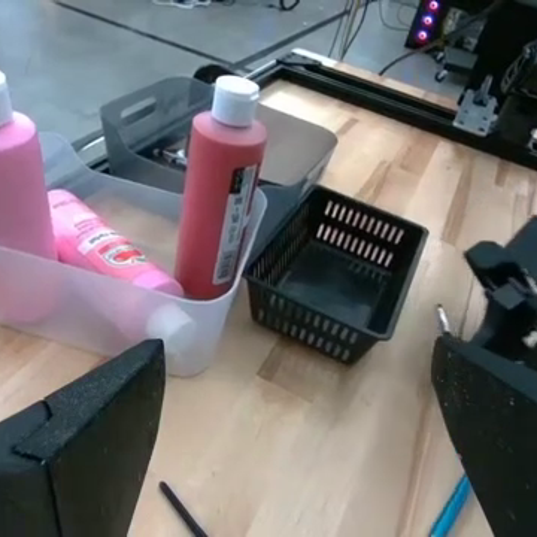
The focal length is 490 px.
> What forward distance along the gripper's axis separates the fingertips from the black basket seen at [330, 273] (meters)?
The black basket seen at [330, 273] lies ahead of the gripper tips, along the gripper axis, by 0.316 meters.
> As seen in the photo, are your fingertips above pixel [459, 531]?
Yes.
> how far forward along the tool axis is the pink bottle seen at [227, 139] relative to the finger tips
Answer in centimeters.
Projected onto the approach axis, the distance from the fingertips to the pink bottle seen at [227, 139] comes to 21.1 centimeters.
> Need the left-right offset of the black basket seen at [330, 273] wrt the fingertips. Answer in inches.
To line the gripper up with the black basket seen at [330, 273], it needs to move 2.2 inches right.
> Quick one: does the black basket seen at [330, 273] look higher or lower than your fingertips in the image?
In the image, the black basket seen at [330, 273] appears higher than the fingertips.
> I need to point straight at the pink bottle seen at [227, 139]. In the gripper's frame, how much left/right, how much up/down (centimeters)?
In gripper coordinates, pointing the fingers straight at the pink bottle seen at [227, 139] calls for a shift of 2.9 centimeters left and 3.1 centimeters up.
